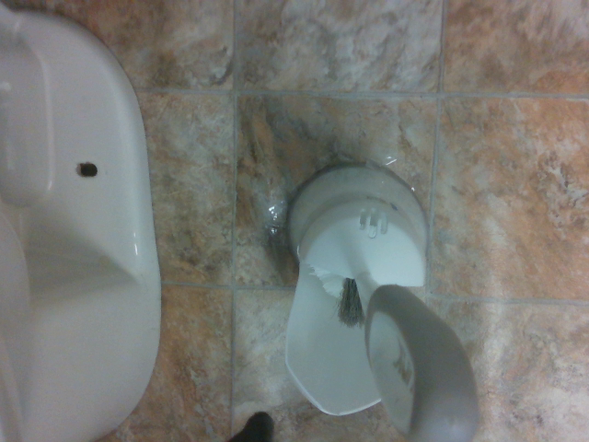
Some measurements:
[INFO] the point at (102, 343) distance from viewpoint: 50 cm
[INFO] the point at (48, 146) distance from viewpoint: 54 cm
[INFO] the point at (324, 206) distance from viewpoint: 45 cm
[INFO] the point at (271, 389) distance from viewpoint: 57 cm
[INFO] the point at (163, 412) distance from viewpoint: 59 cm
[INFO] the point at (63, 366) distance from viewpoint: 46 cm
